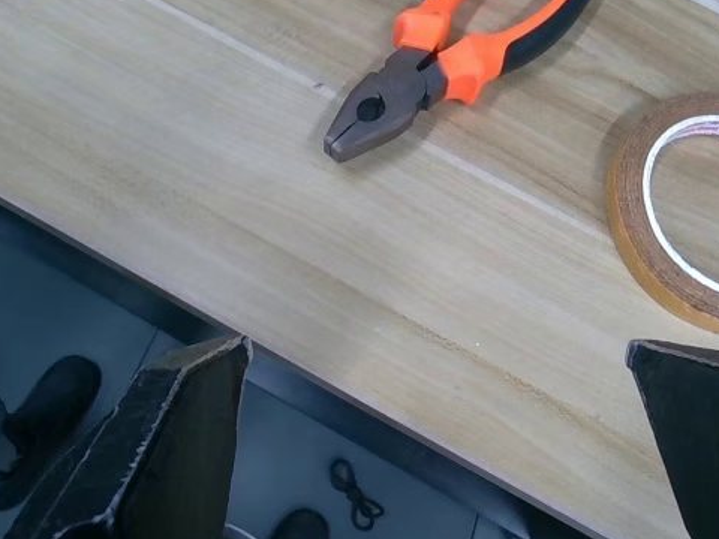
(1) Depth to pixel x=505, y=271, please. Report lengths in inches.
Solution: 9.0
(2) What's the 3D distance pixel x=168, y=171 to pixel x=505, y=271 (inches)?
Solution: 5.4
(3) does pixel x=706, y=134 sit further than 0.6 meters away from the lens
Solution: No.
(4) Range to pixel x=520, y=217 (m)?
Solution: 0.235
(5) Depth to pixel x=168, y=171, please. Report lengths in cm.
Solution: 23.6
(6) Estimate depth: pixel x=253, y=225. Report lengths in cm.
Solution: 23.1
